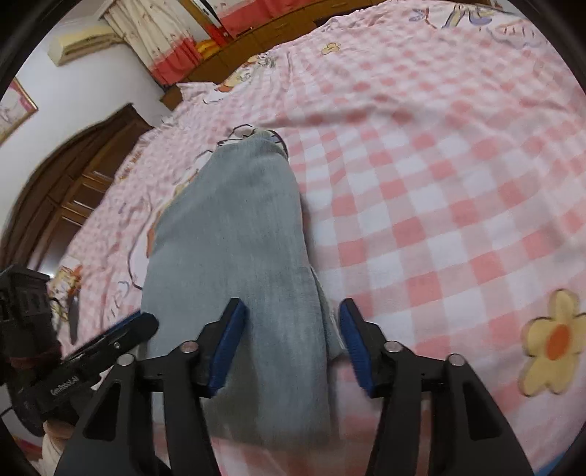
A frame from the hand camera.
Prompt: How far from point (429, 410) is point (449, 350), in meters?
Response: 0.029m.

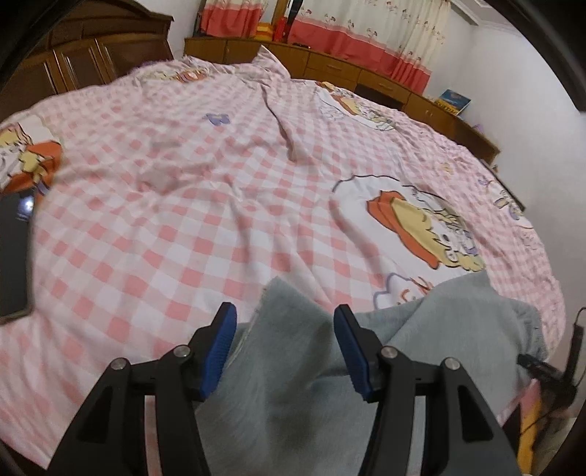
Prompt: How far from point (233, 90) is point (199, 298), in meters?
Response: 0.598m.

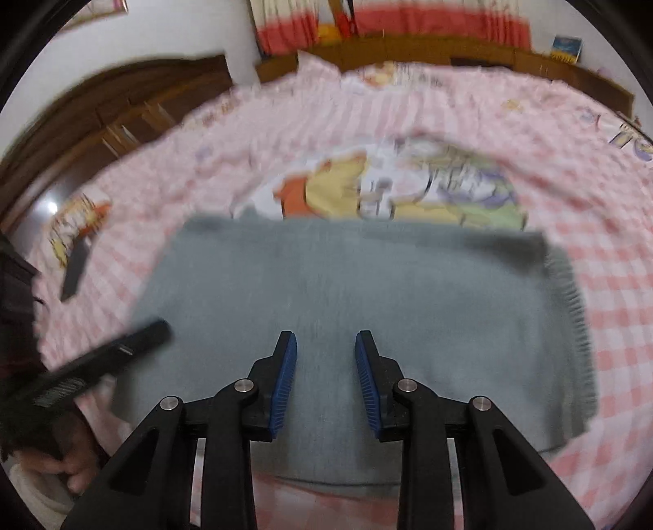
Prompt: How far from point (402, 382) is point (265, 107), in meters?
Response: 0.815m.

